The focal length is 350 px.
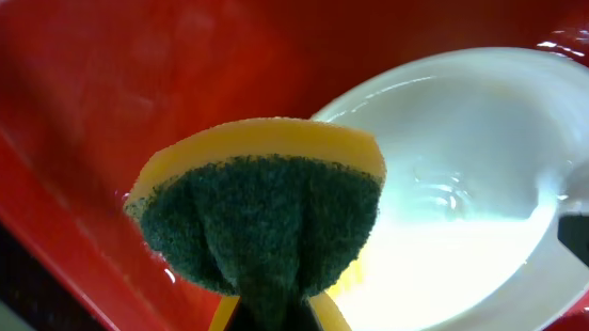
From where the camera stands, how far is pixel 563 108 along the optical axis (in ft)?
0.52

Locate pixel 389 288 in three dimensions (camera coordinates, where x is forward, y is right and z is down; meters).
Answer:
(0.194, 0.053, 0.069)

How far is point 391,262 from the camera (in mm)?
184

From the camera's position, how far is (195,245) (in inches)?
2.99

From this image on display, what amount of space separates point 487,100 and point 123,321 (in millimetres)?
189

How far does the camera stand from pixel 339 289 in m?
0.19

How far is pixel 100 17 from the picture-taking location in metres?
0.12

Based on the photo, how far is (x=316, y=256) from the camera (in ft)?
0.25

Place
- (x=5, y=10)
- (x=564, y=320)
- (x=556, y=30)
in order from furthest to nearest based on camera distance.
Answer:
(x=564, y=320) → (x=556, y=30) → (x=5, y=10)

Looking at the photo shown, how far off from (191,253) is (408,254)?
0.14m

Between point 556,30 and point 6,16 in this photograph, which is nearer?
point 6,16

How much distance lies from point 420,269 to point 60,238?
0.575 ft

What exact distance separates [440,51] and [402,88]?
19 mm

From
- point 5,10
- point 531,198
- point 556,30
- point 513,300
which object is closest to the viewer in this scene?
point 5,10

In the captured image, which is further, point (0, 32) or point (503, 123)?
point (503, 123)

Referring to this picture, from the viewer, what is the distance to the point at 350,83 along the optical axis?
0.459 ft

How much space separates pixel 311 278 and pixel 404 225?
10.9cm

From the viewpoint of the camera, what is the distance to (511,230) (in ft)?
0.61

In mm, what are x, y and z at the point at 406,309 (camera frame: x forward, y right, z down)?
(204, 65, 85)

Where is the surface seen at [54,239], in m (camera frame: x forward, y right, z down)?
(0.133, -0.097, 0.030)

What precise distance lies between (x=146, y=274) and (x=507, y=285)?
20.2 cm

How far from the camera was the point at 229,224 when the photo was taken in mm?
72

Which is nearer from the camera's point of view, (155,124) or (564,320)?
(155,124)
